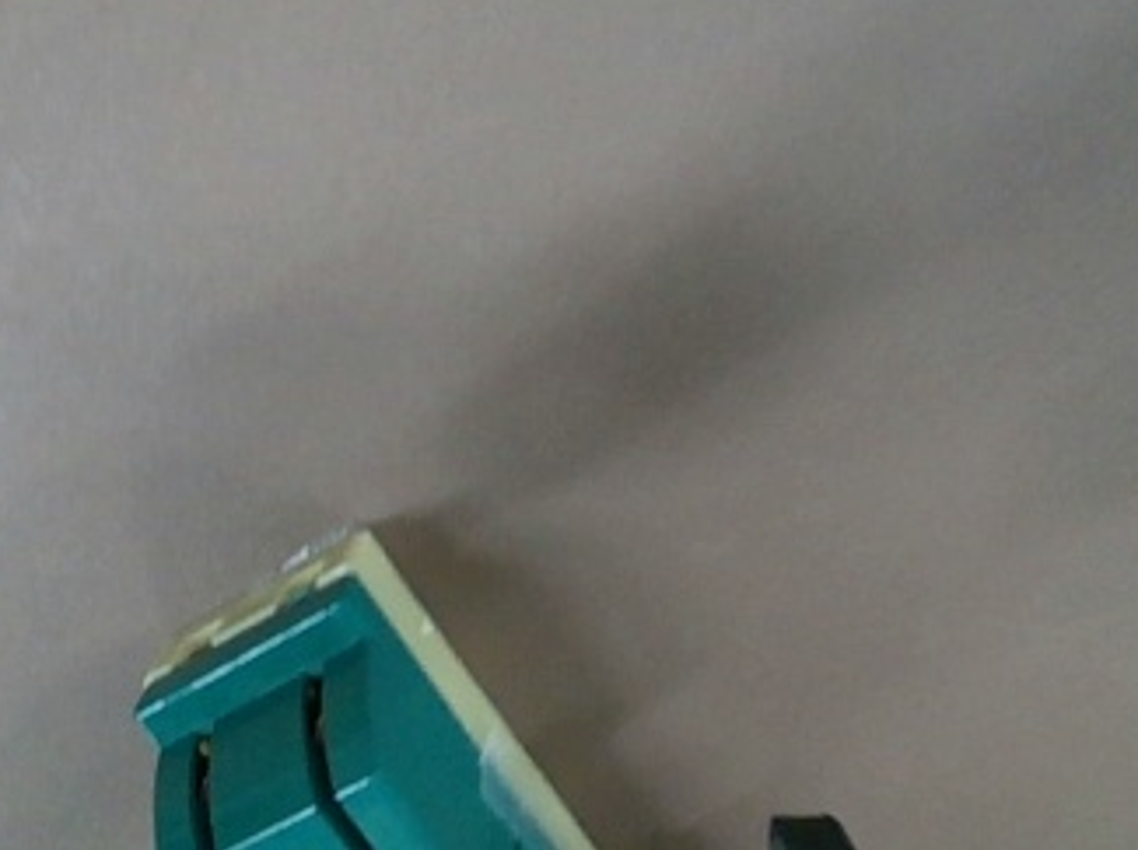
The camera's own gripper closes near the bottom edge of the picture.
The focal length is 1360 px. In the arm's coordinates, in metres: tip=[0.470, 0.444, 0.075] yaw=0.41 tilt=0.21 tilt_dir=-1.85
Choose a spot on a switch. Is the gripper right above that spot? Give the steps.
Switch: pixel (351, 820)
Spot straight below the gripper: (454, 580)
Gap right in the image ~ -0.010 m
Gap up in the image ~ -0.020 m
Image right, in the arm's axes = (cos(yaw), sin(yaw)) = (cos(0.41), sin(0.41)) = (0.917, 0.399)
Image up, in the arm's axes = (-sin(yaw), cos(yaw)) = (-0.399, 0.917)
Move = gap right * image right + gap up * image up = -0.010 * (0.917, 0.399) + (-0.020) * (-0.399, 0.917) = (-0.001, -0.022) m
Target = tip + move = (0.470, 0.444) + (-0.001, -0.022) = (0.469, 0.422) m
Length of the move = sqrt((-0.001)**2 + (-0.022)**2) = 0.022 m
Lined up (within 0.02 m)? 0.022 >= 0.02, so no
